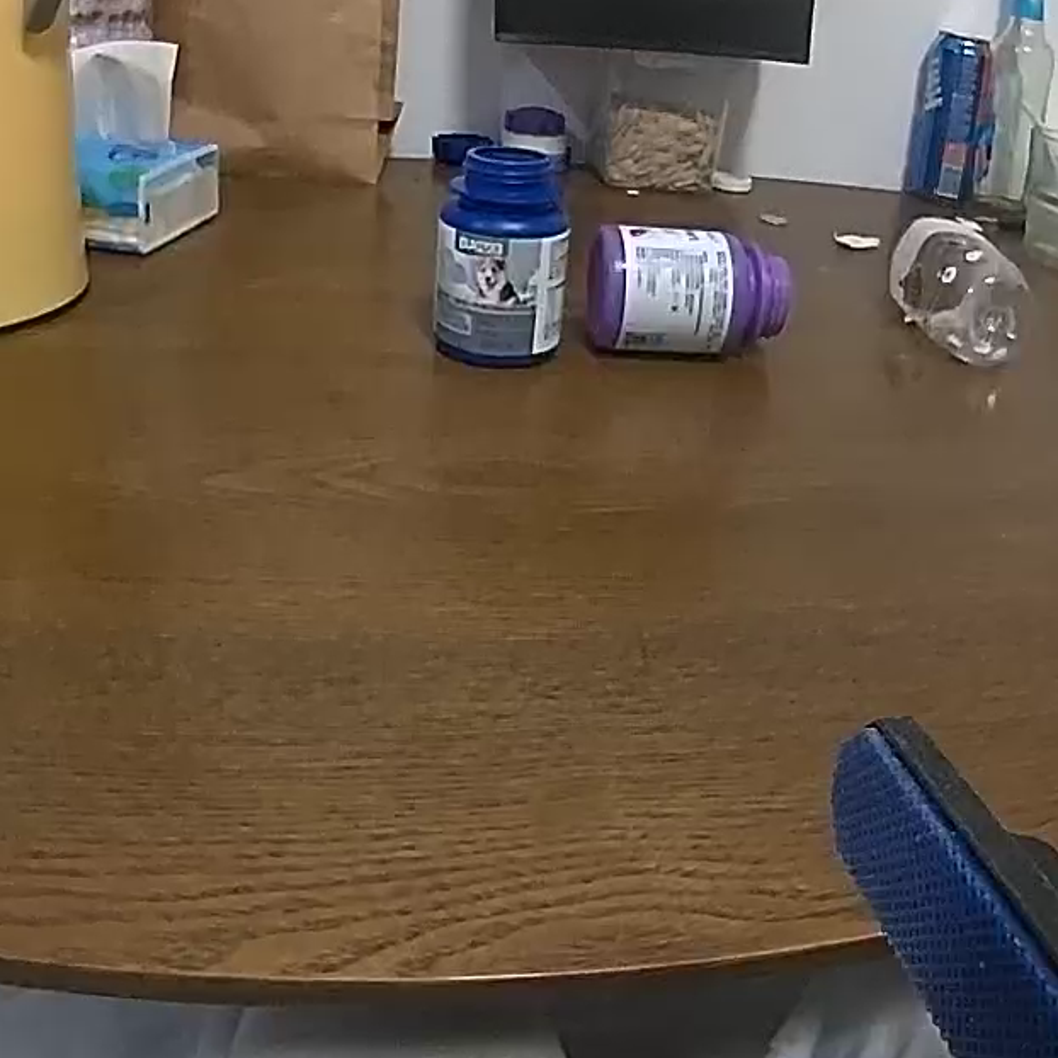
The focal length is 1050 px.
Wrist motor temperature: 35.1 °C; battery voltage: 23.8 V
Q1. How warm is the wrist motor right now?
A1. The wrist motor is at 35.1 °C.

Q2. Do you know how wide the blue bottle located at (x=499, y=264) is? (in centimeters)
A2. About 6.0 centimetres across.

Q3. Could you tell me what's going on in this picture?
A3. A wooden table holds a few plastic bottles, some upright and some on their sides, with a tissue pack, a paper bag and other items toward the back, and a blue gripper finger showing at the lower right.

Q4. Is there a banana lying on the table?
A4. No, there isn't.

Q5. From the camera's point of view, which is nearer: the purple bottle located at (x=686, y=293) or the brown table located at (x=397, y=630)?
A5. The brown table is the nearer one.

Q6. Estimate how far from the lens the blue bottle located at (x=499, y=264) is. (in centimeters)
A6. Close to 47.6 centimetres.

